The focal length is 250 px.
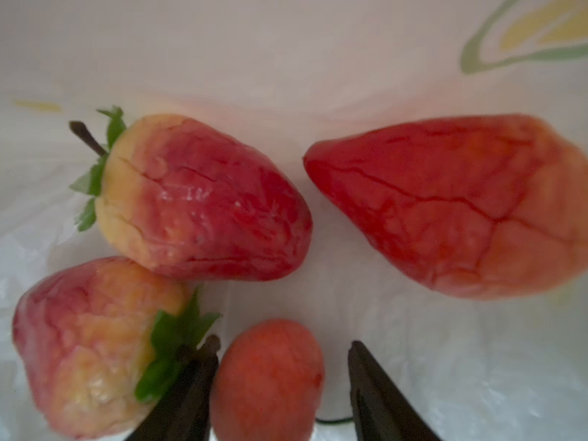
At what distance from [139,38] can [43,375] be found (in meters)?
0.145

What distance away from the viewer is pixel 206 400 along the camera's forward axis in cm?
8.5

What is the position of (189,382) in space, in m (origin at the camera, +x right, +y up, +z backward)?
(-0.031, -0.045, -0.073)

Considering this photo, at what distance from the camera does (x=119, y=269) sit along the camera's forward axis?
77 mm

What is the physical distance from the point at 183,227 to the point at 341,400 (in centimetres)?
8.8

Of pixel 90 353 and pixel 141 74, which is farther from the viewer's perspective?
pixel 141 74

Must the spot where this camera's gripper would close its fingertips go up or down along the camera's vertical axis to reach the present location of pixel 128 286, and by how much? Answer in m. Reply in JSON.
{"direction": "up", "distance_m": 0.029}

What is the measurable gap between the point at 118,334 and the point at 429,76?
0.486ft

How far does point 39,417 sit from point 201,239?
13.3cm

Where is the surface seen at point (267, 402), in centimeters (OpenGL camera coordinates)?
(-0.8, -4.9, -7.2)

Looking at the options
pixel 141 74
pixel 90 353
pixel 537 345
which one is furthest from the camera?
pixel 141 74

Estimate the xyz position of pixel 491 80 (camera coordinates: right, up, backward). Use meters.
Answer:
(0.083, 0.056, -0.108)

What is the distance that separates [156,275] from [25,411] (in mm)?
115

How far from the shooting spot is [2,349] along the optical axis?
11.7 cm

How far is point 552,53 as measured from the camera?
10.7 centimetres

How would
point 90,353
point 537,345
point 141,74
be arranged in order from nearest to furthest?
point 90,353
point 537,345
point 141,74

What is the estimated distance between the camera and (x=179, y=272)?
0.246ft

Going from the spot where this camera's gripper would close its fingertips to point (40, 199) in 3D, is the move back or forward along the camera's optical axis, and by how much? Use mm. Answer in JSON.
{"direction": "forward", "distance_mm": 27}

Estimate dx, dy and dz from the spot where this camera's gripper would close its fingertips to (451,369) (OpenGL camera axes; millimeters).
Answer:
(67, -5, -5)

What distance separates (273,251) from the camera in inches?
3.04

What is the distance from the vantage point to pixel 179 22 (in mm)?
125

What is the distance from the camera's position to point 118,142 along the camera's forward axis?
7.7cm

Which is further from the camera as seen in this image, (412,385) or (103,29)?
(103,29)

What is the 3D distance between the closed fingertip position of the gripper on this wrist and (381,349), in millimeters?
41

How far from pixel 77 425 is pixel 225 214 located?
0.231ft

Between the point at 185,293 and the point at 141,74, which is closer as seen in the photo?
the point at 185,293

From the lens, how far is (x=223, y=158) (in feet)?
0.244
